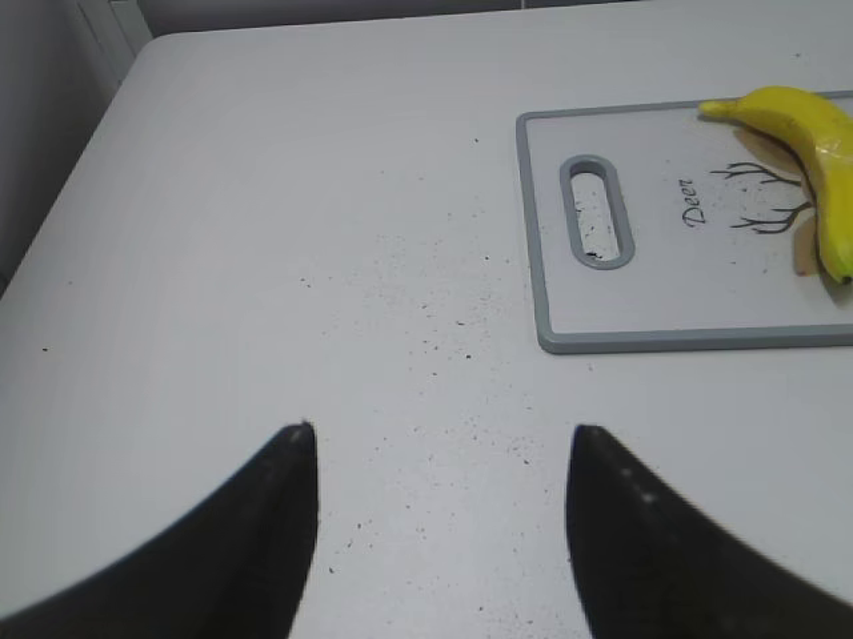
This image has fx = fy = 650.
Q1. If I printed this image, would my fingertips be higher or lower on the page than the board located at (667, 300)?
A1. lower

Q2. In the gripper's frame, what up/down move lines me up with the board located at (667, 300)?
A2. down 6.7 cm

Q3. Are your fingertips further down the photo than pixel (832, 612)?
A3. no

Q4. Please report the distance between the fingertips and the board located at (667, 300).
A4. 31.3 cm

